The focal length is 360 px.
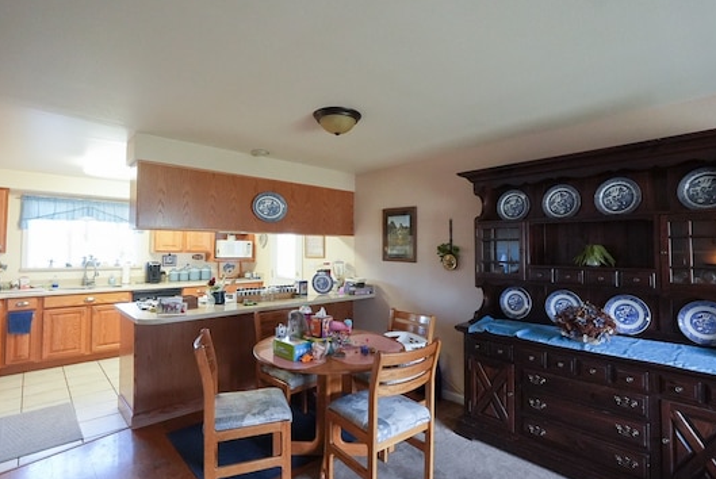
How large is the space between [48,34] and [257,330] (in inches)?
88.1

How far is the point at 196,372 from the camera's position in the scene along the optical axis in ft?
10.5

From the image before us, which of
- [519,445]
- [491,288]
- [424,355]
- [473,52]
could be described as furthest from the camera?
[491,288]

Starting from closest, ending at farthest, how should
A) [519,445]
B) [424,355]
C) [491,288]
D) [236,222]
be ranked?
1. [424,355]
2. [519,445]
3. [491,288]
4. [236,222]

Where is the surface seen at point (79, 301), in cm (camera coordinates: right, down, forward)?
(-341, 76, 453)

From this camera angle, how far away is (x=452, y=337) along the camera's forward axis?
3.36m

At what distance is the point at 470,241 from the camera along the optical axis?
325 cm

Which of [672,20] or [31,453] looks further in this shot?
[31,453]

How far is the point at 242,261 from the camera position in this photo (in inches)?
251

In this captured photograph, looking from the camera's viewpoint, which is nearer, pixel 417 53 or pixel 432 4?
pixel 432 4

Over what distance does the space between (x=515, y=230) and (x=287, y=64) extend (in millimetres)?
1969

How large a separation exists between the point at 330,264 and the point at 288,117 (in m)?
2.44

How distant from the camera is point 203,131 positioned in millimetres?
2920

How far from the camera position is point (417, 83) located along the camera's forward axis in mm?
2031

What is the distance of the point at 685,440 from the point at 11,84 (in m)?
4.12

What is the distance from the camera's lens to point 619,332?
2390mm

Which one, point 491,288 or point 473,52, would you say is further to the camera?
point 491,288

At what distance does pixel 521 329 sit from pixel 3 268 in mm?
5910

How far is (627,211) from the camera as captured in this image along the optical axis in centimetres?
232

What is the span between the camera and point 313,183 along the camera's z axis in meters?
4.09

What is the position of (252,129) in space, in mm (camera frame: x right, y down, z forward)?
(-811, -849, 2833)

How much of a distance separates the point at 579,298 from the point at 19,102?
13.0ft

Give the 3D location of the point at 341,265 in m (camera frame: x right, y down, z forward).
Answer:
(-0.20, 0.33, 4.55)
